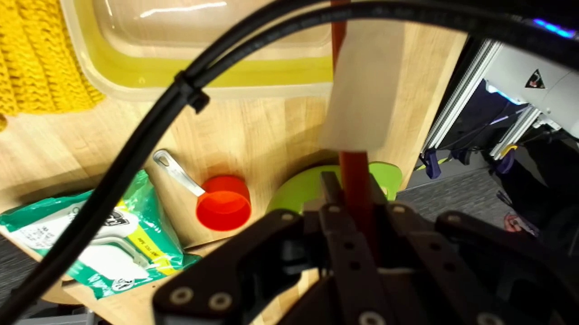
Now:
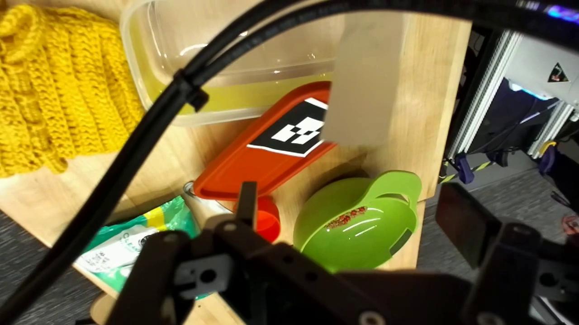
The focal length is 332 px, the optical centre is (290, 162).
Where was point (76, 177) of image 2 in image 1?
[17, 138]
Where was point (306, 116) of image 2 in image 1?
moved
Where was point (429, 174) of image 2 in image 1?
[404, 167]
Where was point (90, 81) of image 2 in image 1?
[39, 22]
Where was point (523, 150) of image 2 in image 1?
[484, 150]
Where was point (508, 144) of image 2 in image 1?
[473, 144]
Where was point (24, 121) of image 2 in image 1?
out of view
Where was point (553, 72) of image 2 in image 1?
[532, 78]
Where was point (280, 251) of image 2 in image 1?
on the gripper
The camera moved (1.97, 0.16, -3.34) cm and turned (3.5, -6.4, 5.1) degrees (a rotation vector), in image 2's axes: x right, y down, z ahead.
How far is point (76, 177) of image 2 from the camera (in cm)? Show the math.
Match in image 1: (17, 138)
Lens distortion: small
With the camera's turn undone = (17, 138) rotated by (-3.5, 6.4, -5.1) degrees = (74, 180)
Disparity in y = 180 − 177 = 3 px, too small to triangulate
Depth ≈ 38.8 cm
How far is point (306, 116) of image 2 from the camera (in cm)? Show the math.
Match in image 1: it moved, so can't triangulate
Depth ≈ 33.5 cm
